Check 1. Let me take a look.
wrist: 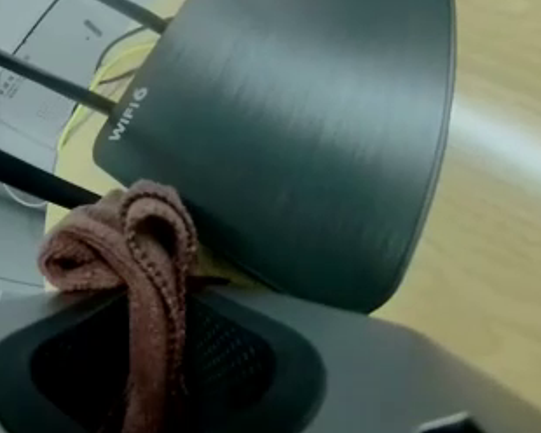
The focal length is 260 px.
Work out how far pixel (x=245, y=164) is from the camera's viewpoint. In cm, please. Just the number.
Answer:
10.0
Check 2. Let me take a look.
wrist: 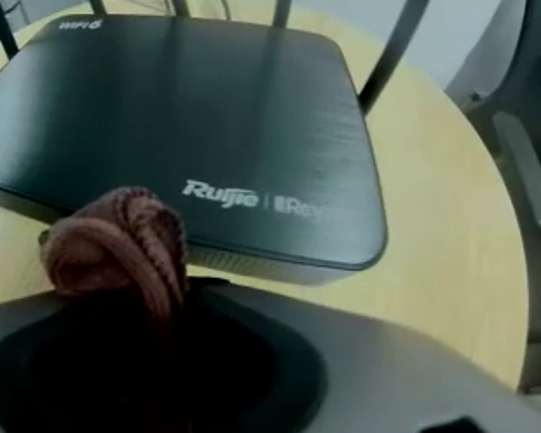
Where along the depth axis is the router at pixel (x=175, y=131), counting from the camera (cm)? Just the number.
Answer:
11.2
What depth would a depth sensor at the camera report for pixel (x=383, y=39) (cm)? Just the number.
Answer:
54.6
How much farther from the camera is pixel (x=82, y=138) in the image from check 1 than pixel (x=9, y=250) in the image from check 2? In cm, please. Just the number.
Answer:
11.2
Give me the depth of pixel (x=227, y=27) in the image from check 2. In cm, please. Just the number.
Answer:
15.9
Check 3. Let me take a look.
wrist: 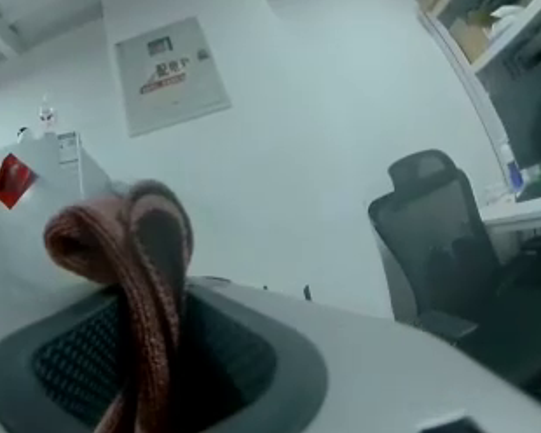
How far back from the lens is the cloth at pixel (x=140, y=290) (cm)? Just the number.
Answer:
8.7
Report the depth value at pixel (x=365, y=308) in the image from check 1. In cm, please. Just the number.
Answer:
8.0
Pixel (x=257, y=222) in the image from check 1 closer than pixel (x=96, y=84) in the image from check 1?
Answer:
yes
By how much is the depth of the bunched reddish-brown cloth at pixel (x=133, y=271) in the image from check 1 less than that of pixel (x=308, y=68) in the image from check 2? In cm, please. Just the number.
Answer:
7.3
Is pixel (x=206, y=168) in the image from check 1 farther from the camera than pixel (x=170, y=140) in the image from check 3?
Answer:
no
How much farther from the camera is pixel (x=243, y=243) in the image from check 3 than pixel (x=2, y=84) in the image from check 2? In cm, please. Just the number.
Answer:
94.2
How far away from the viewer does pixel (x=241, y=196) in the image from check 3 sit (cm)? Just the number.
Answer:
103.9
